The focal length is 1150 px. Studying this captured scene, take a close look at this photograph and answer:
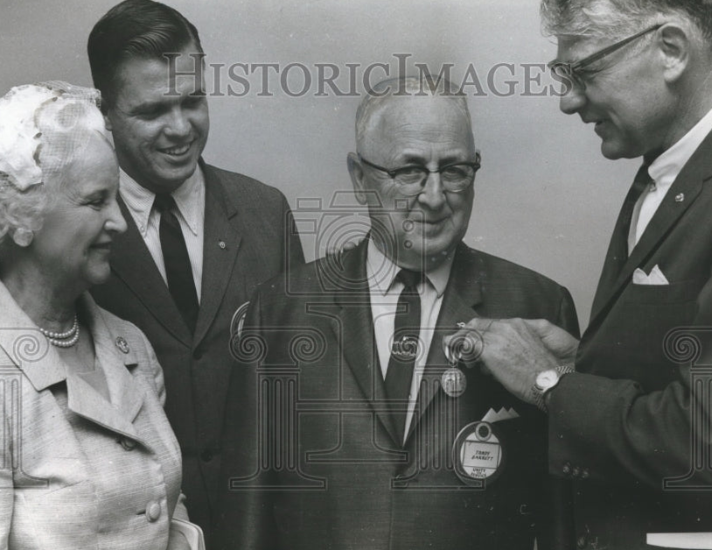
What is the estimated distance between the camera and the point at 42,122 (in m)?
3.47

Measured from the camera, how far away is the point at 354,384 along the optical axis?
3748mm

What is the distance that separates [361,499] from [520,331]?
749mm

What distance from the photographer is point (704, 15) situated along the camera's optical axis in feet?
12.3

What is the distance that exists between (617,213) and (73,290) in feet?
5.82

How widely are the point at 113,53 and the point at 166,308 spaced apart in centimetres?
84

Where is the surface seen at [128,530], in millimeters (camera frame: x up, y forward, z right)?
(-757, 3443, -677)

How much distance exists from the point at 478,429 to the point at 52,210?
59.2 inches

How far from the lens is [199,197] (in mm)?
3801

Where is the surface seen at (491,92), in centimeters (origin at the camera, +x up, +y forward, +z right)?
(61, 382, 45)

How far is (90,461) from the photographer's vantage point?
3.42 metres

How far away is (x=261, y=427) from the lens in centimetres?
378

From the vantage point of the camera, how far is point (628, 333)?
369cm

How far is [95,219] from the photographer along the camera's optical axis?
3.50 meters

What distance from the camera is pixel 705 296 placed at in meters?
3.63

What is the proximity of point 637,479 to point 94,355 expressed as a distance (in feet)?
5.75

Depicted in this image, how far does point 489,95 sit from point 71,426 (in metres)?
1.70

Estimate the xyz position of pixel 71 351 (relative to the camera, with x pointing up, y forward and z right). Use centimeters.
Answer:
(-23, 352, -87)
